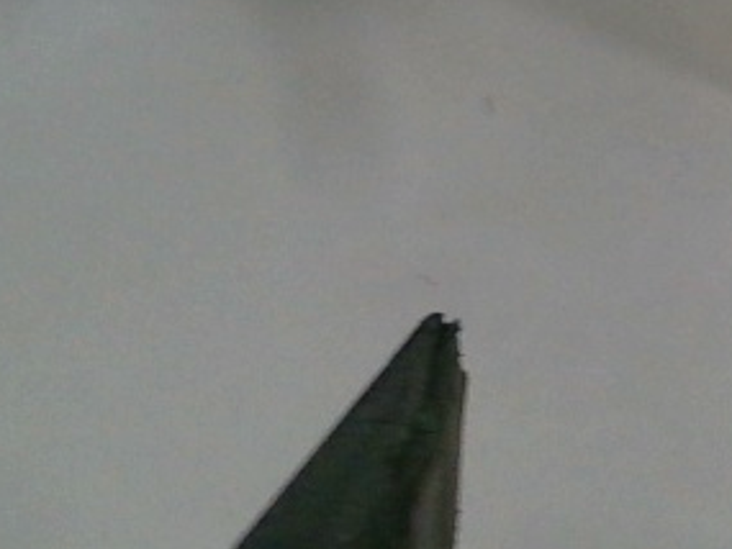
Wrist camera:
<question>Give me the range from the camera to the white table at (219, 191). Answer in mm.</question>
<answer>392 mm from the camera.</answer>
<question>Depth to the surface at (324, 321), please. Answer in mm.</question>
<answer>It's about 336 mm away.</answer>
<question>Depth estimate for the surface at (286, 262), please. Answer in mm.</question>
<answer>The depth is 358 mm.</answer>
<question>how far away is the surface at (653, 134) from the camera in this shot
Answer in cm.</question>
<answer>Depth: 41.9 cm.</answer>
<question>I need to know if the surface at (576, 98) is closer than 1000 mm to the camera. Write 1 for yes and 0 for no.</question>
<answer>1</answer>
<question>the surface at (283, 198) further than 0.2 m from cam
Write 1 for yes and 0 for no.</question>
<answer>1</answer>
